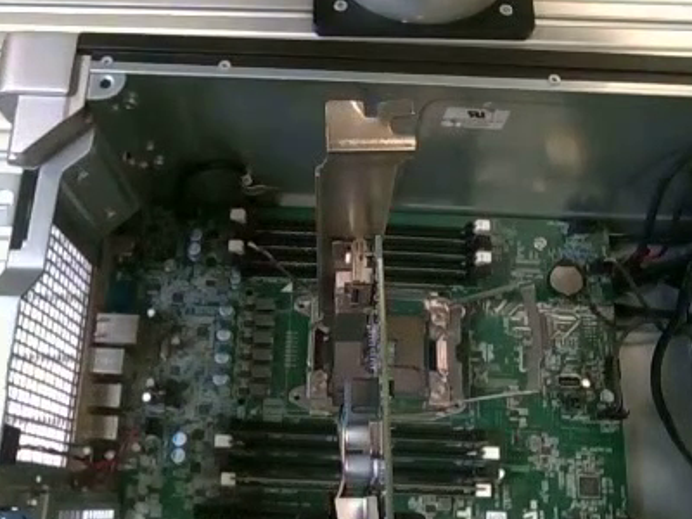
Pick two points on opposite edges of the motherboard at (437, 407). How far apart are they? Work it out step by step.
Real size ≈ 29.1 cm
Edges: (106, 398), (623, 413)
Size in pixels = √((623 − 106)² + (413 − 398)²) = 517 px
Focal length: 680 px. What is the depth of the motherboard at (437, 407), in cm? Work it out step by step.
Distance from the camera = focal length × real size / size in pixels = 680 × 29.1 / 517 = 38.3 cm
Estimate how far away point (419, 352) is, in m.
0.40
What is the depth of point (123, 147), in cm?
33.0
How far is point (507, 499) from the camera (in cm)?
38.1
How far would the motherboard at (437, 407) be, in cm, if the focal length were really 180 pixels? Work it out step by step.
Distance from the camera = focal length × real size / size in pixels = 180 × 29.1 / 517 = 10.1 cm
